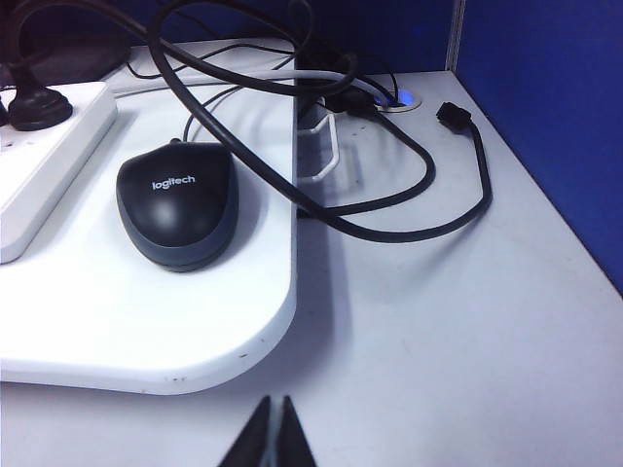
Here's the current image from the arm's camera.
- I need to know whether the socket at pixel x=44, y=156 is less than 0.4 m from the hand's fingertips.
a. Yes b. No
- a.
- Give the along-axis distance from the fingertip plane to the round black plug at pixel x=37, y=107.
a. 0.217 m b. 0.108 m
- a.
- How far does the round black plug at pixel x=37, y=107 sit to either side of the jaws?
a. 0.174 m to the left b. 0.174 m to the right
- a.
